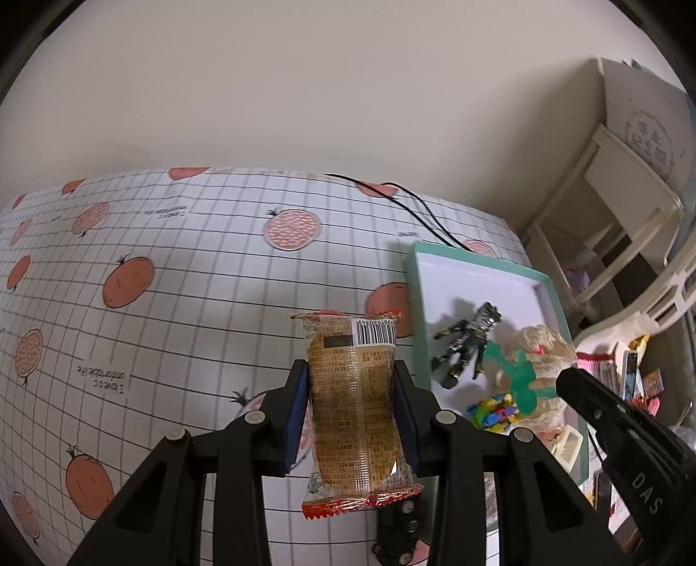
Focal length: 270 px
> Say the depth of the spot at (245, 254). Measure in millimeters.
Approx. 263 mm.
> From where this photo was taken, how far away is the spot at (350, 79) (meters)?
Approx. 0.272 m.
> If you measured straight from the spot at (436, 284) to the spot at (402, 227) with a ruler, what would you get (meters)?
Approx. 0.094 m.
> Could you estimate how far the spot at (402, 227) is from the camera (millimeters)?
Approx. 337 mm.
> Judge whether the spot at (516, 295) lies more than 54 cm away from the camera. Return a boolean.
False
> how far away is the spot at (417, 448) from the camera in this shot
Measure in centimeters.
Approx. 7.0 cm.
